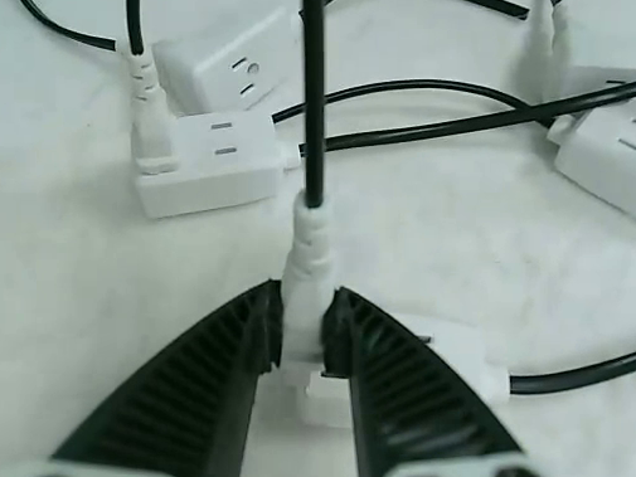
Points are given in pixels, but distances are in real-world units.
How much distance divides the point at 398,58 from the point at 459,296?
112mm

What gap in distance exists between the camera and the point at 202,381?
0.102 m

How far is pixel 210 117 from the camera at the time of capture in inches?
7.39

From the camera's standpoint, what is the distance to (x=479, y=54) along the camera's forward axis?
0.236 meters

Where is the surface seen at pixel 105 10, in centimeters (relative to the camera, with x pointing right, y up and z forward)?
(-9.5, 10.2, 25.6)

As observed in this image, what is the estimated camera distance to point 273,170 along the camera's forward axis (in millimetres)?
185

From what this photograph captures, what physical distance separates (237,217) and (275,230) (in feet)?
0.047

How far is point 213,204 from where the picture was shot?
0.619 feet

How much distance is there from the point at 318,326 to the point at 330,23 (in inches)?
6.41

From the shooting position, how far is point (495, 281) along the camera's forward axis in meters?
0.177

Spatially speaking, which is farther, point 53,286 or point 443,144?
point 443,144

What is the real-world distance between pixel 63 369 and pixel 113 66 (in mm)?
130

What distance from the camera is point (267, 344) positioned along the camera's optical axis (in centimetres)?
12.4

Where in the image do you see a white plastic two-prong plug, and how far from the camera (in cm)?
(309, 247), 12.3 cm

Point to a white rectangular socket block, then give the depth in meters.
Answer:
(212, 162), 0.180 meters

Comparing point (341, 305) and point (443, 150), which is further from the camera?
point (443, 150)

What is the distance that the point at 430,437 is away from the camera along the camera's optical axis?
0.288 feet

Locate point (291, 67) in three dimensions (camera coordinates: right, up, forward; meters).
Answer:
(-0.010, 0.068, 0.225)

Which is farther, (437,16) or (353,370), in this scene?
(437,16)
